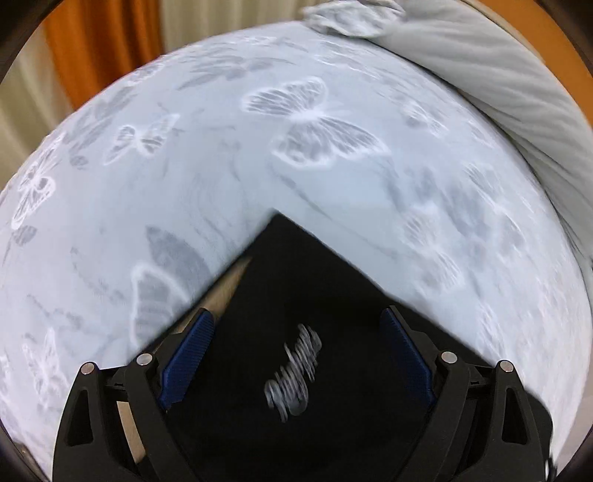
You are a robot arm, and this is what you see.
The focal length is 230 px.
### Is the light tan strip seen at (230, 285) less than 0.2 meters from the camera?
Yes.

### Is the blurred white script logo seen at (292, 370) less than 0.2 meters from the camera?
Yes.

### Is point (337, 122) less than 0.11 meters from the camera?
No.

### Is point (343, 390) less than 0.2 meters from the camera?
Yes.

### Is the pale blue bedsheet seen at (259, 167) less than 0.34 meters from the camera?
Yes.

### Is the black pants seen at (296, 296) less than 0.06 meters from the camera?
No.

